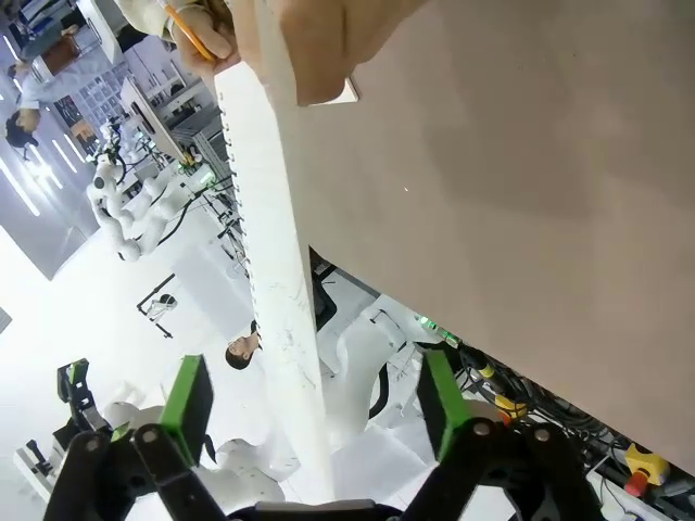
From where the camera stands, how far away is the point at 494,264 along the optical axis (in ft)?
1.113

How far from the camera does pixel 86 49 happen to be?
132.9cm

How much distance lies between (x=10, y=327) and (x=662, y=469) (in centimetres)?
355.5

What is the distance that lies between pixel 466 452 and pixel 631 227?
0.584ft

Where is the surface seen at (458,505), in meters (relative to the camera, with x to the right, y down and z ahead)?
(0.025, 0.053, 0.076)

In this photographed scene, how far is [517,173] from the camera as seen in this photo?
0.240 metres

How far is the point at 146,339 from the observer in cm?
244.5

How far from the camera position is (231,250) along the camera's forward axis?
254.9cm

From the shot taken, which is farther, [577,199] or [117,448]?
[577,199]

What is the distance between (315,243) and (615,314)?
62.5 centimetres

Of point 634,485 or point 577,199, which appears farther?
point 634,485

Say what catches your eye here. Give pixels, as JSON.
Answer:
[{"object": "paper", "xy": [279, 270]}]

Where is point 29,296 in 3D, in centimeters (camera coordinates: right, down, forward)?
(-237.0, 19.6, 225.4)

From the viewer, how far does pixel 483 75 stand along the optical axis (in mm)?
203

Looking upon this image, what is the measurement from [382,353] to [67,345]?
104.29 inches

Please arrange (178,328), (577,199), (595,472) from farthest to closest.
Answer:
(178,328)
(595,472)
(577,199)

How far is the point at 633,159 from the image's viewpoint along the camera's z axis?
15.8cm

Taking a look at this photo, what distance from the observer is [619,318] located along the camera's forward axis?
0.242 meters
